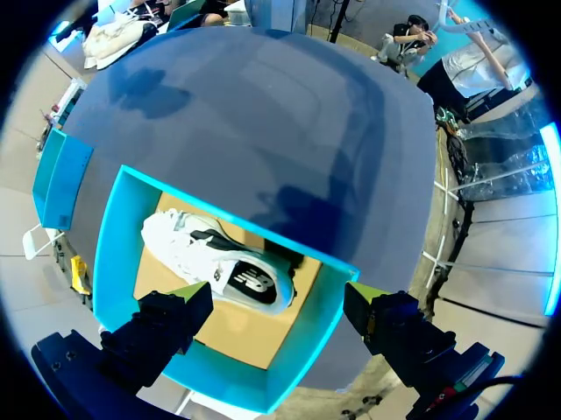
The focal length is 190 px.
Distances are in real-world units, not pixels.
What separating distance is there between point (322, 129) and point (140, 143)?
0.449 meters

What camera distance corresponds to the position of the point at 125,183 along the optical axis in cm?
22.1

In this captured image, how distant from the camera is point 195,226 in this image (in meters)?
0.280

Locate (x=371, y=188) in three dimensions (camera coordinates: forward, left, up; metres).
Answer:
(0.355, -0.195, 0.054)

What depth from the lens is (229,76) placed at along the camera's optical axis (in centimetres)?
37.7

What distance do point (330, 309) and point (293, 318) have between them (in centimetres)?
13.9

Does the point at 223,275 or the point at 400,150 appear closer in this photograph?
the point at 223,275

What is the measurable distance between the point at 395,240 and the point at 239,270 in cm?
32.6

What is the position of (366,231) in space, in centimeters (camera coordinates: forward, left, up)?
(34.6, -17.8, -3.5)

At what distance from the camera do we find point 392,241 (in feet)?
1.133

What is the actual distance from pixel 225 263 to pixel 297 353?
0.597ft

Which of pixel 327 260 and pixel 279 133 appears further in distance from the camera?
pixel 279 133

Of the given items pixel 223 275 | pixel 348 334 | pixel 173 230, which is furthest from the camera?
pixel 348 334

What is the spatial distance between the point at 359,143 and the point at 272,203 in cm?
23.7

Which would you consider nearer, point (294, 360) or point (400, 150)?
point (294, 360)

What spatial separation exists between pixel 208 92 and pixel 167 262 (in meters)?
0.405

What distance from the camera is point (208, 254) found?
0.772 feet

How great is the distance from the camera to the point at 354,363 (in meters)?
0.311

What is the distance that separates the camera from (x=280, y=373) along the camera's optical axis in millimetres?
239

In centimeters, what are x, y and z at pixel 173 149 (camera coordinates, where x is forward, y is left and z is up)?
(35.3, 24.0, 14.7)

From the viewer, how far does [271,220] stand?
0.342 meters

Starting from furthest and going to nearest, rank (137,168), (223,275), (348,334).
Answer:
(137,168) > (348,334) > (223,275)

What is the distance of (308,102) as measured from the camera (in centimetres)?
37.2
